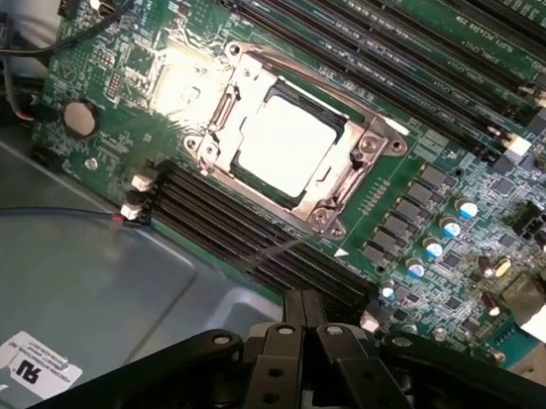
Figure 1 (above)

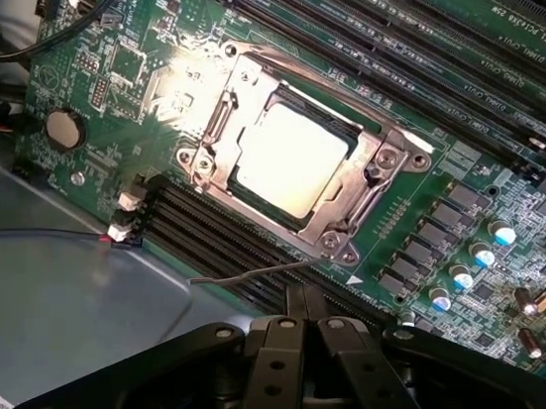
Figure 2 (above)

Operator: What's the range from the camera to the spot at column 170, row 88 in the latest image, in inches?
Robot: The estimated depth of the spot at column 170, row 88 in the latest image from the camera is 7.2 inches.
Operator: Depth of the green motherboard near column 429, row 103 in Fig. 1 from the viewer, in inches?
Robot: The camera's distance to the green motherboard near column 429, row 103 in Fig. 1 comes out to 7.1 inches.
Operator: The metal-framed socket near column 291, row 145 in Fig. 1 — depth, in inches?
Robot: The metal-framed socket near column 291, row 145 in Fig. 1 is at a depth of 7.8 inches.
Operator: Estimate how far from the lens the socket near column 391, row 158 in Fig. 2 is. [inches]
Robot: The camera sees the socket near column 391, row 158 in Fig. 2 at a depth of 6.4 inches.
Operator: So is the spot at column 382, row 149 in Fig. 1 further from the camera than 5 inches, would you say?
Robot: Yes.
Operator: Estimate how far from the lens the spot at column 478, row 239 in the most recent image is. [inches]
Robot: Relative to the camera, the spot at column 478, row 239 in the most recent image sits at a depth of 6.7 inches.
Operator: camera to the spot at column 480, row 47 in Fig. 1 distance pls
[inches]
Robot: The camera sees the spot at column 480, row 47 in Fig. 1 at a depth of 6.7 inches.
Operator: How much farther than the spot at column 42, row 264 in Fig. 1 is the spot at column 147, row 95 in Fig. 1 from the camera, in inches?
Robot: The depth gap between the spot at column 42, row 264 in Fig. 1 and the farther spot at column 147, row 95 in Fig. 1 is 1.1 inches.
